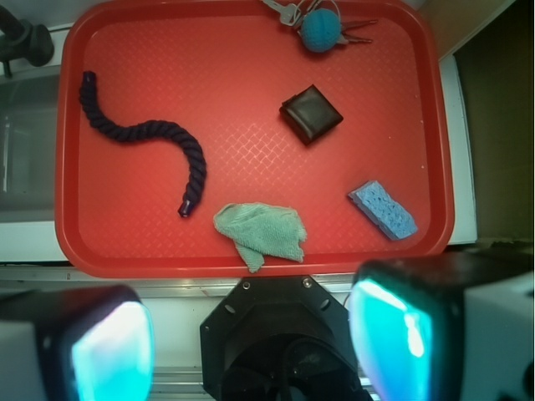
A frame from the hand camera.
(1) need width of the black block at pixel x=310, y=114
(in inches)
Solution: Around 1.7 inches across.
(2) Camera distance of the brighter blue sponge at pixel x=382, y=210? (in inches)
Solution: The depth is 10.5 inches.
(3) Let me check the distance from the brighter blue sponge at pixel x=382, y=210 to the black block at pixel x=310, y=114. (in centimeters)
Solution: The distance is about 11.7 centimeters.
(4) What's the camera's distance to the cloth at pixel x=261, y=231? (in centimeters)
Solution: 25.4 centimeters from the camera.
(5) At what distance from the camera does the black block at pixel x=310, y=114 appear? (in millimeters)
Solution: Approximately 265 millimeters.
